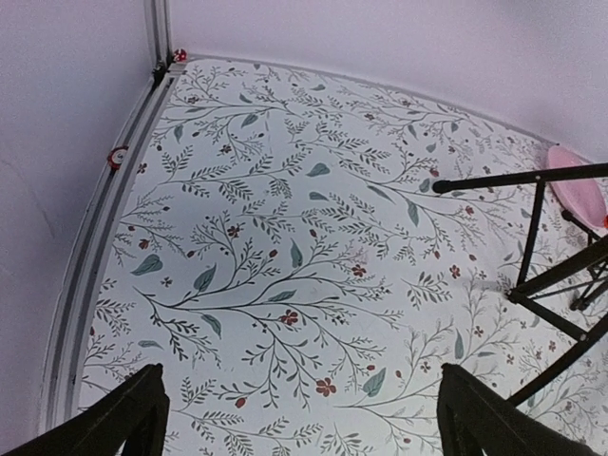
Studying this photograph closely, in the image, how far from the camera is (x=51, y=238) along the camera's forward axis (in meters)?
0.28

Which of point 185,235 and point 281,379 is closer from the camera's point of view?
point 281,379

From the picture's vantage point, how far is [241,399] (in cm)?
25.8

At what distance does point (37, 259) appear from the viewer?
0.26 metres

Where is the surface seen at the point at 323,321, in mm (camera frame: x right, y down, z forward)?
(22, 96, 307)

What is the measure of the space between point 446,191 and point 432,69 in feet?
0.81

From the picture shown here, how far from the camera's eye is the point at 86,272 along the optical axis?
29.5 cm

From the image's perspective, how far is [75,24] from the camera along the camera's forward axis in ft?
0.78

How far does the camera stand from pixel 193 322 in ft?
0.93

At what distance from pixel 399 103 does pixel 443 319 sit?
352 mm

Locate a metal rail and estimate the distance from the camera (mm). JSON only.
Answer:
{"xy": [112, 220], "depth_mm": 325}

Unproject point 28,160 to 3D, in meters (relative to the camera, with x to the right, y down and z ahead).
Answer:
(-0.256, -0.060, 0.226)

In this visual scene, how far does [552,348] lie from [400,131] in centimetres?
39.1

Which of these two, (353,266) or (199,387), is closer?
(199,387)

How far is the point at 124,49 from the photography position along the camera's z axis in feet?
1.21

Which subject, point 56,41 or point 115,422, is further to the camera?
point 56,41

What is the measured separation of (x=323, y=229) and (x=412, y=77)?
1.160 ft

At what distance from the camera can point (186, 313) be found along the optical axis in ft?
0.94
